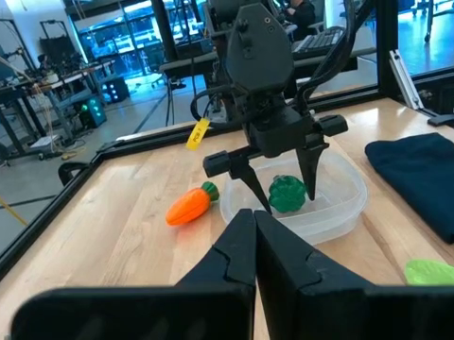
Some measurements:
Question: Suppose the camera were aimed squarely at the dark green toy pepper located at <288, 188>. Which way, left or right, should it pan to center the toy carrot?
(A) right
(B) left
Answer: B

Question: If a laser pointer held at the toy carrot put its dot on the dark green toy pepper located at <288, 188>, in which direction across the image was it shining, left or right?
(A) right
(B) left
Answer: A

